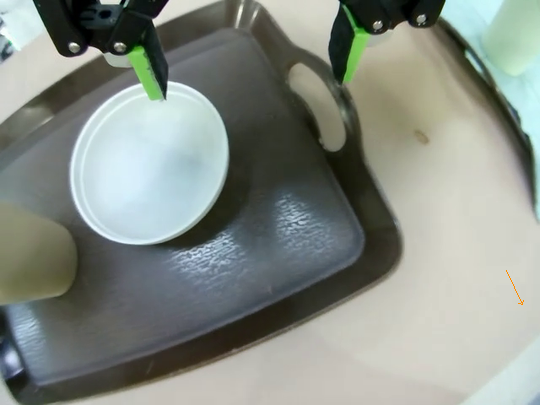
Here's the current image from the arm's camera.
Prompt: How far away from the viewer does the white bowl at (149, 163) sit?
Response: Roughly 8.8 inches from the viewpoint.

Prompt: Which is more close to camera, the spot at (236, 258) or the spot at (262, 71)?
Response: The spot at (236, 258), it seems.

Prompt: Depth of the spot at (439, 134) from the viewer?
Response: That's 9.1 inches.

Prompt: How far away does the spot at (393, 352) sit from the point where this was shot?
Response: 7.7 inches from the camera.

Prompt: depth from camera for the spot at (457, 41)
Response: It's roughly 9.7 inches from the lens.

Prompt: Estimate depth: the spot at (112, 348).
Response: Somewhere near 8.3 inches.

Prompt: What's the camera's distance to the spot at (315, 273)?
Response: The spot at (315, 273) sits about 8.5 inches away.

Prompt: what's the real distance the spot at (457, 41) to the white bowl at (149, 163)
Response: Looks like 12.4 inches.

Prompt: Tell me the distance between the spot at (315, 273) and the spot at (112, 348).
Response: approx 7.1 inches

